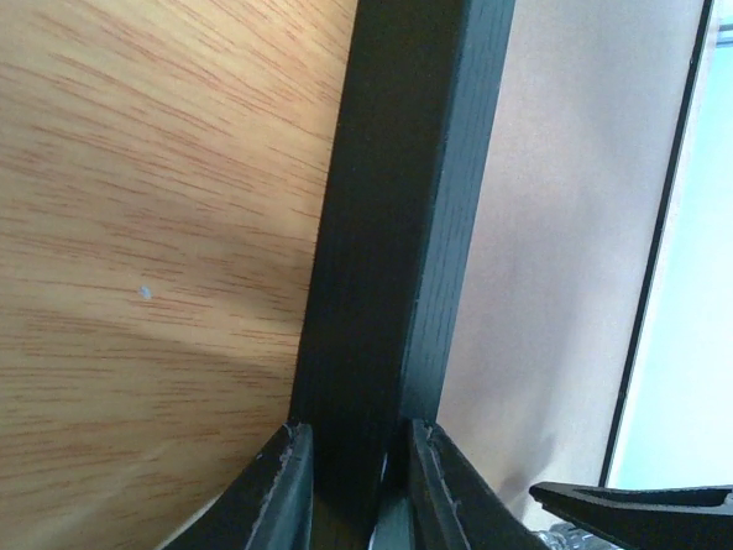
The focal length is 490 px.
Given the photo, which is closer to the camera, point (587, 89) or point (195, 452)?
point (195, 452)

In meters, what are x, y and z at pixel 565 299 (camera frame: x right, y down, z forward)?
(0.088, 0.011, 0.215)

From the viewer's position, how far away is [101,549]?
0.072 meters

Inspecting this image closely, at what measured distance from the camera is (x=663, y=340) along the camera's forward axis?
2.243 feet

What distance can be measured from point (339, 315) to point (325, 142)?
0.034 meters

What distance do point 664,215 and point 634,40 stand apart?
0.168 meters

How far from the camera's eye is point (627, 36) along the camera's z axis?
220mm

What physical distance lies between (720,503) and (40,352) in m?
0.200

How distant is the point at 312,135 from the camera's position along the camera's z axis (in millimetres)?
93

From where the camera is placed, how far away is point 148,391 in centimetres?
7.4

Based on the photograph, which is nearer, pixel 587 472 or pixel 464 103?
pixel 464 103

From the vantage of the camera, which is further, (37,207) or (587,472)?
(587,472)

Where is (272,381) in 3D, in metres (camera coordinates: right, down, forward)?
(-0.019, 0.021, 0.096)

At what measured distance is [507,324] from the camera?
168mm

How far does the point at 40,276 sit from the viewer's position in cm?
5.9

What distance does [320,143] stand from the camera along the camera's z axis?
9.5cm

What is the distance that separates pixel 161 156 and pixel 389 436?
0.059 m

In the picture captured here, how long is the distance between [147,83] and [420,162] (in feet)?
0.143

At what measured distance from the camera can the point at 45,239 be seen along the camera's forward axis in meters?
0.059

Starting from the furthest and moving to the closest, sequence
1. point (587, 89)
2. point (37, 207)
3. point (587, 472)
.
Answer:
point (587, 472)
point (587, 89)
point (37, 207)

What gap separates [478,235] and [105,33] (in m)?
0.105

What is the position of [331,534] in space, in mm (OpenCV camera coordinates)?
(-6, 49, 89)

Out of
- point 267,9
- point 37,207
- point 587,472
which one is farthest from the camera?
point 587,472
